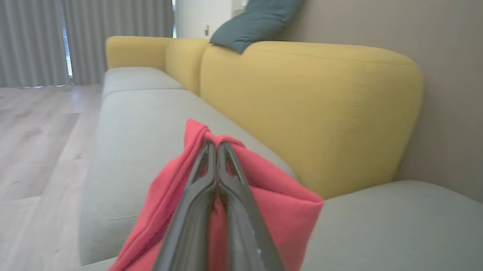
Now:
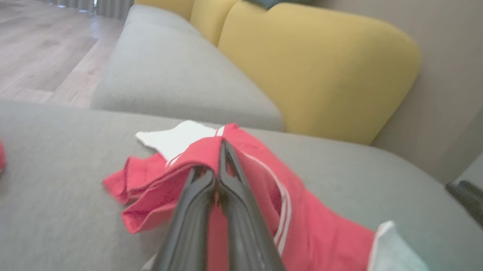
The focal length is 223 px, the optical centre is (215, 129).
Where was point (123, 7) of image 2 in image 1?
[98, 70]
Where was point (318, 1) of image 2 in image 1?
[287, 30]
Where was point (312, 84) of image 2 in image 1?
[316, 131]
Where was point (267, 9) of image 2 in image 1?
[240, 53]
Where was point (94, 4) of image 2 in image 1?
[70, 76]
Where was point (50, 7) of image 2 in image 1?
[28, 91]
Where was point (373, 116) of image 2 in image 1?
[391, 146]
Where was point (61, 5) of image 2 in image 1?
[38, 86]
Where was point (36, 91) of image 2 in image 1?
[22, 200]
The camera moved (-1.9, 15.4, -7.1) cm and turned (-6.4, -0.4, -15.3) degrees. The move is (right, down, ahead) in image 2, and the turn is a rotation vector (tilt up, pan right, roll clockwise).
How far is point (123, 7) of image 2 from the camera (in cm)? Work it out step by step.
In image 1: (98, 70)
Lens distortion: small
Corrected for the turn = (98, 70) rotated by (6.4, 0.4, 15.3) degrees = (119, 13)
Shift in y = 13 - 7 = 6 px, too small to triangulate
Depth by eye ≈ 309.5 cm
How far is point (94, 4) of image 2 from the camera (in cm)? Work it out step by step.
In image 1: (70, 76)
Lens distortion: small
Corrected for the turn = (70, 76) rotated by (6.4, 0.4, 15.3) degrees = (89, 11)
Shift in y = 11 - 4 = 7 px, too small to triangulate
Depth by eye ≈ 299.7 cm
